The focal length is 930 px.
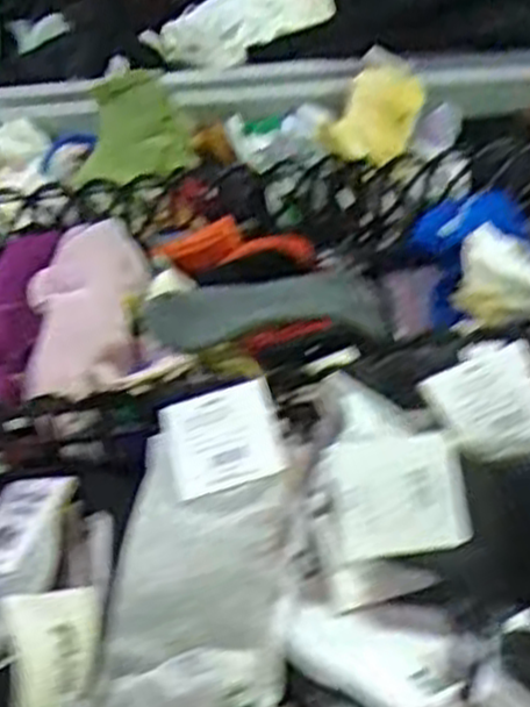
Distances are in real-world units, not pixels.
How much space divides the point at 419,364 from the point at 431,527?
13.3 centimetres

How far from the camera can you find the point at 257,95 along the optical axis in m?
1.155

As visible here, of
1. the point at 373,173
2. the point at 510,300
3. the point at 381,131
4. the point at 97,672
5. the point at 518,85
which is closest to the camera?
the point at 97,672

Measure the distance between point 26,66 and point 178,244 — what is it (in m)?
0.477

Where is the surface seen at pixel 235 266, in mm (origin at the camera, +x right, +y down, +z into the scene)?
(-25, -69, 757)

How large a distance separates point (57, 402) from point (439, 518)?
0.252 m

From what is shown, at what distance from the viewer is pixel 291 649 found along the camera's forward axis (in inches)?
19.33

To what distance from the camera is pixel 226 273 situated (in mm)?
746

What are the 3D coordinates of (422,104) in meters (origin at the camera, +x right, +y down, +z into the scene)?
(0.165, -0.262, 1.024)

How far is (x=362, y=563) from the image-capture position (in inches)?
20.20

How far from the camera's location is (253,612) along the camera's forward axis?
0.503 meters

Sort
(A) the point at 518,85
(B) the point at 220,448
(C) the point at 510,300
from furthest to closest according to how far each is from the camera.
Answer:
1. (A) the point at 518,85
2. (C) the point at 510,300
3. (B) the point at 220,448

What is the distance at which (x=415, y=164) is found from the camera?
0.854m

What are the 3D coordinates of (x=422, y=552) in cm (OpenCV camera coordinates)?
(8.9, 11.4, 52.7)

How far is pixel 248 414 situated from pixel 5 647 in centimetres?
20.1

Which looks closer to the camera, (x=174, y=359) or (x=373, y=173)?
(x=174, y=359)

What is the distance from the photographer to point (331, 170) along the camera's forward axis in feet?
2.767

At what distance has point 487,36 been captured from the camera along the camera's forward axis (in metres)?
1.304

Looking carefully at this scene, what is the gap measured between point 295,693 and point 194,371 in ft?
0.778

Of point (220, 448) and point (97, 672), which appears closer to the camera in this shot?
point (97, 672)

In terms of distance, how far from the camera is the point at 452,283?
792 mm

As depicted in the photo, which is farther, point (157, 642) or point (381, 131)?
point (381, 131)

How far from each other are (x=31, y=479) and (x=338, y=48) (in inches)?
33.61
